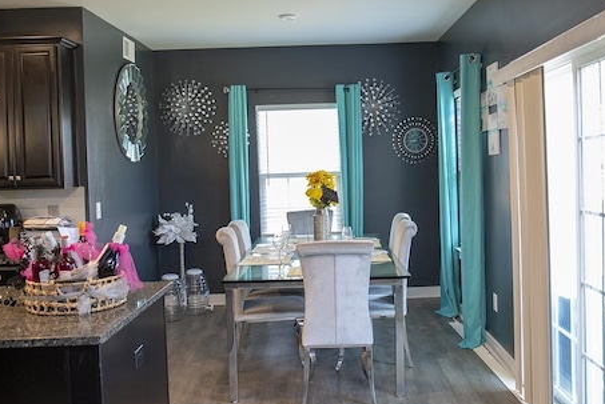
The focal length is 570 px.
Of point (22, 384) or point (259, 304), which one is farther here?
point (259, 304)

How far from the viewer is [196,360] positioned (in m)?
4.39

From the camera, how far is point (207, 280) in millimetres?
6188

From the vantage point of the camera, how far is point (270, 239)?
5190mm

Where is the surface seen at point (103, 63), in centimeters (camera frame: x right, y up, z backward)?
(-162, 114, -475)

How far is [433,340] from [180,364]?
1954 millimetres

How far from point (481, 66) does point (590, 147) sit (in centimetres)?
164

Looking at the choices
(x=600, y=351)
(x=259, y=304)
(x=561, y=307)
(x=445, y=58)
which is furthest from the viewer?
(x=445, y=58)

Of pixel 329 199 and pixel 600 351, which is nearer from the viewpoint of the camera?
pixel 600 351

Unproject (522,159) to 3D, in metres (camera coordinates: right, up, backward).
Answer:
(1.23, 0.24, -3.09)

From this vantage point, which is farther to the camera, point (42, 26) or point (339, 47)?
point (339, 47)

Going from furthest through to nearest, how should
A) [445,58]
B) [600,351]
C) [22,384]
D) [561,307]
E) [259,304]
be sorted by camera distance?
[445,58]
[259,304]
[561,307]
[600,351]
[22,384]

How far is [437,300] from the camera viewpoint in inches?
231

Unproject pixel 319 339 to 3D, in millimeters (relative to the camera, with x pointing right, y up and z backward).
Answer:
(105, -796, -3349)

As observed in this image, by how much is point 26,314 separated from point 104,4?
2765mm

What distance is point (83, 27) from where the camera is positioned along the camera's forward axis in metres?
4.37

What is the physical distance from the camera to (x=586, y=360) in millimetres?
2832

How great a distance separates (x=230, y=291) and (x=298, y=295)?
76 cm

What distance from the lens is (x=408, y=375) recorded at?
3.85 m

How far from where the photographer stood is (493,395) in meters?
3.46

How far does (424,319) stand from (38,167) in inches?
135

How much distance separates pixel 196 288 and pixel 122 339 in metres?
3.71

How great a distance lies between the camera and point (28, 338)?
1.99 metres
